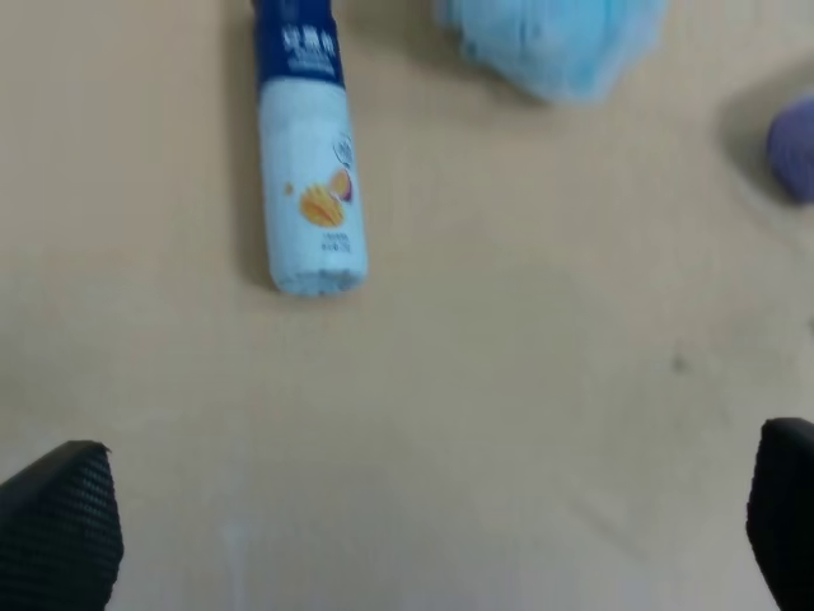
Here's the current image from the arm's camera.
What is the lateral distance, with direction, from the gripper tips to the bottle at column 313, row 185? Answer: 48 millimetres to the left.
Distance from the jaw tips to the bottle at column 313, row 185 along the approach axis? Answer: 275 millimetres.
